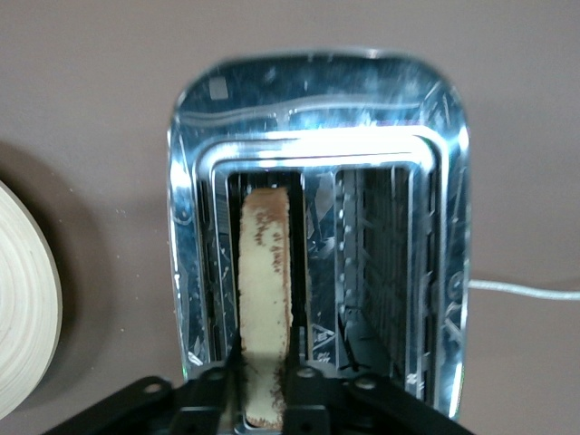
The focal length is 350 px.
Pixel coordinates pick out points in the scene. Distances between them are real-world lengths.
Operator: For the log: distance between the point at (x=497, y=74) and the point at (x=430, y=270)? Round it.
Robot: 26 cm
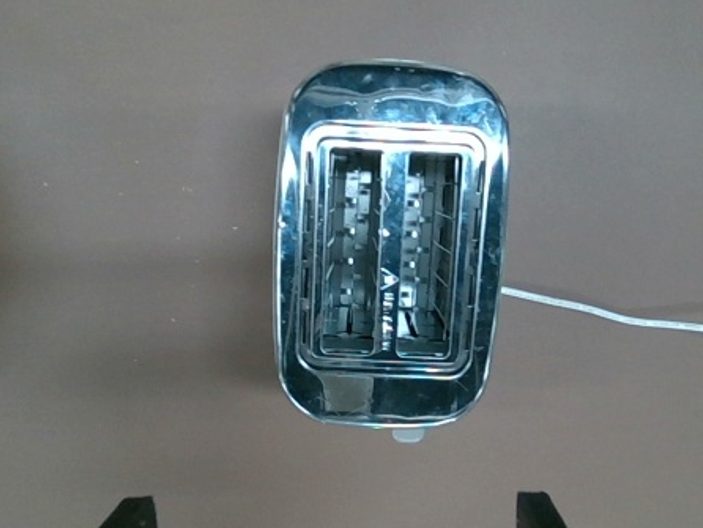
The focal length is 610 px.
Operator: For the log: distance between the point at (x=308, y=297) and the point at (x=276, y=415)? Round it.
Robot: 24 cm
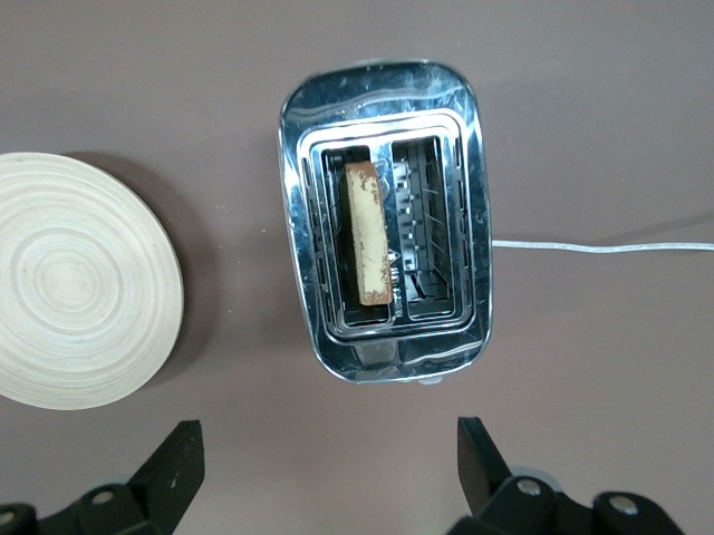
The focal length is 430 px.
Operator: For the log: distance between the point at (x=51, y=490) and the point at (x=300, y=29)? Round it.
Robot: 68 cm
